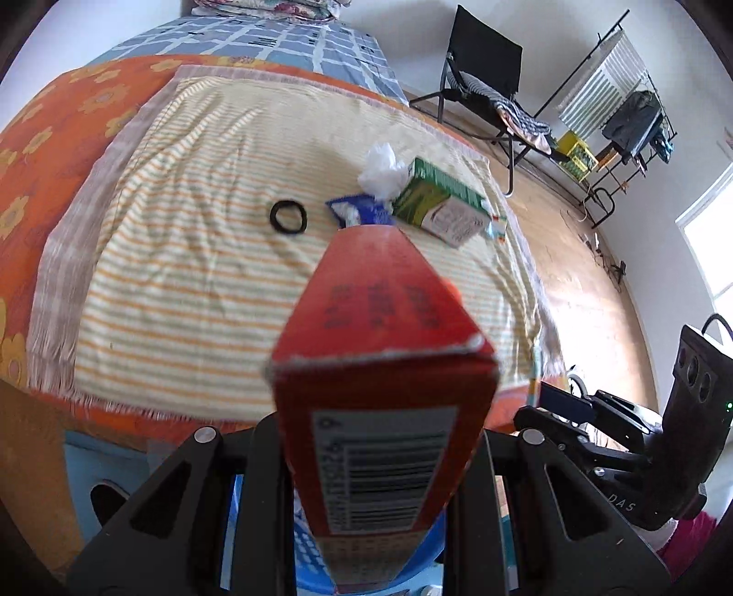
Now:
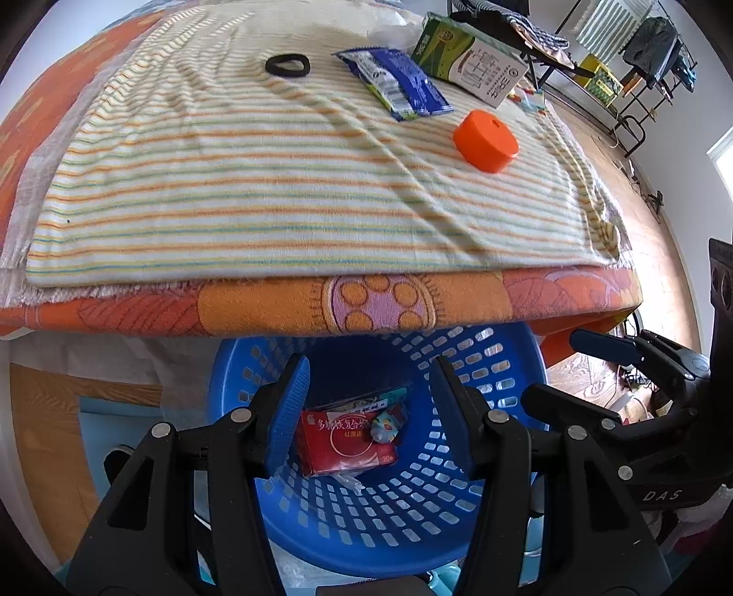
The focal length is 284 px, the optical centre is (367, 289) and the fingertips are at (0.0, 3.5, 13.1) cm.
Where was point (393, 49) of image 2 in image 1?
[378, 205]
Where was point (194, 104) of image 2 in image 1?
[212, 256]
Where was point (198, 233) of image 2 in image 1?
[231, 389]
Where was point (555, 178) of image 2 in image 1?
[495, 317]
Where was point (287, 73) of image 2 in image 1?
[288, 230]
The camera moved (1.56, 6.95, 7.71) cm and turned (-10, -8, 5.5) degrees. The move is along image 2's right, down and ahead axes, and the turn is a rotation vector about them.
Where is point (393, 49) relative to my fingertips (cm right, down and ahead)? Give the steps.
Match in image 1: (378, 205)
Lens distortion: too large to triangulate
Depth by eye: about 17.4 cm
Right of the camera: about 2.2 cm
Down from the camera: about -20.2 cm
From the fingertips = (right, down, depth) - fingertips = (2.2, -20.2, 17.4) - (0.0, 3.5, 13.1) = (2.2, -23.7, 4.3) cm
Would closing now pinch that exact spot? no
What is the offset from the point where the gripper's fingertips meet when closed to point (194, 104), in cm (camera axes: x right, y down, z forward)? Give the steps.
Match in image 1: (212, 256)
Lens distortion: too large to triangulate
Depth by eye: about 13.0 cm
Right of the camera: about -11.4 cm
Down from the camera: about -12.2 cm
From the fingertips = (right, down, depth) - fingertips = (-11.4, -12.2, 13.0) - (0.0, 3.5, 13.1) = (-11.4, -15.7, -0.1) cm
Would closing now pinch that exact spot? no
